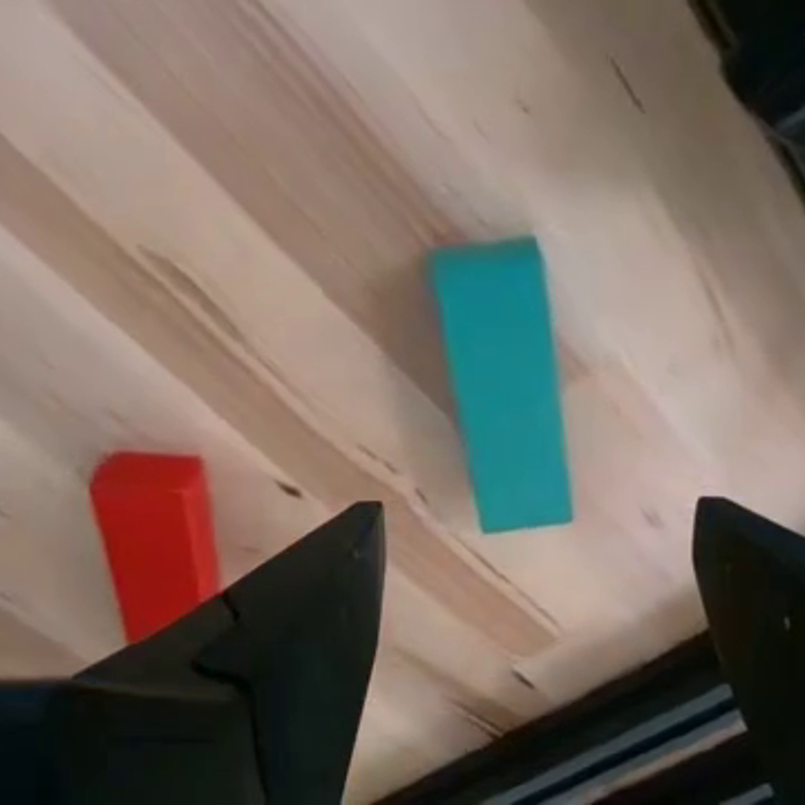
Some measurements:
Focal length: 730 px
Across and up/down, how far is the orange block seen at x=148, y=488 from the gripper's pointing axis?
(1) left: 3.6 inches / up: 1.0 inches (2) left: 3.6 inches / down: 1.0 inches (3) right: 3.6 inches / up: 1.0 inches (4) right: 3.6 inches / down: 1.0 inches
(2)
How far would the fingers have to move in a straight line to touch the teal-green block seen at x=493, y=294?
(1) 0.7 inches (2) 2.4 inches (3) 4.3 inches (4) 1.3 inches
(2)
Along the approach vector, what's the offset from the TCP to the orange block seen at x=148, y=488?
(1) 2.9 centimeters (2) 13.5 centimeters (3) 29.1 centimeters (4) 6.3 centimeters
(4)
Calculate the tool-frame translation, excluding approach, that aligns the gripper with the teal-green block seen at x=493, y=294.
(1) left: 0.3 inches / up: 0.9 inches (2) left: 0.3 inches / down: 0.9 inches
(1)
